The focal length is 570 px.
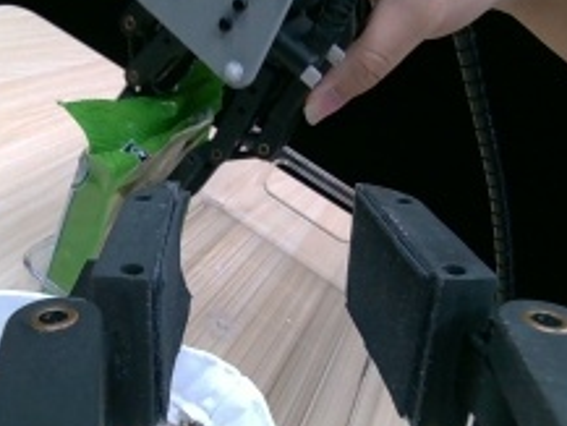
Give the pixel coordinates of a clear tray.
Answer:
(304,351)

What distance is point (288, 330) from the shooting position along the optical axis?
397mm

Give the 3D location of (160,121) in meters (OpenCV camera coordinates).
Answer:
(-0.053, -0.039, 0.239)

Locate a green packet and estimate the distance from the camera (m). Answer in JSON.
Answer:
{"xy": [126, 168], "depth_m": 0.211}

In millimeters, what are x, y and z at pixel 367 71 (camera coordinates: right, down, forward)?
(34, -58, 238)

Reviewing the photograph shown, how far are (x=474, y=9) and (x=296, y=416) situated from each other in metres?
0.237

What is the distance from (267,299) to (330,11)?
9.71 inches

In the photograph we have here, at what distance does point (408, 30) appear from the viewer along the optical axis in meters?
0.241

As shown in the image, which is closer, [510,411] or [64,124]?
[510,411]

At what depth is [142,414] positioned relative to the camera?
3.20 inches

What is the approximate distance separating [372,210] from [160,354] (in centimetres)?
4.7

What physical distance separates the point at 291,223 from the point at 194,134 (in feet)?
0.863

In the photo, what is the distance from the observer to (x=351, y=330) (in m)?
0.435

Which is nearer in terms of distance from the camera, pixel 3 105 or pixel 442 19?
pixel 442 19

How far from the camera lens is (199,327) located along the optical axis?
355 millimetres

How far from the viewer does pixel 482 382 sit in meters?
0.078

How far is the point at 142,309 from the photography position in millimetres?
76

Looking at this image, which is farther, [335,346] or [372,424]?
[335,346]

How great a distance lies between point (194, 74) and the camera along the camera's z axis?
0.840 feet
